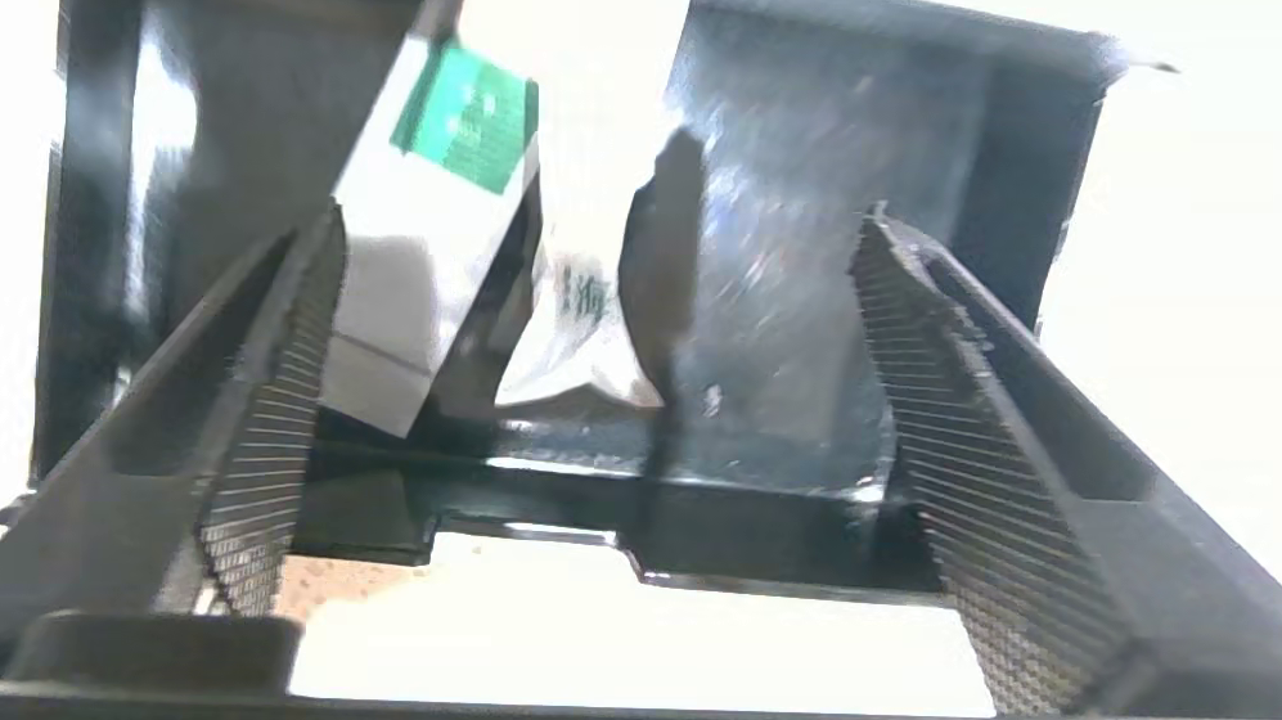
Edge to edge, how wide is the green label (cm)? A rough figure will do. 3 centimeters
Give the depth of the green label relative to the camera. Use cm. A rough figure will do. 21 centimeters
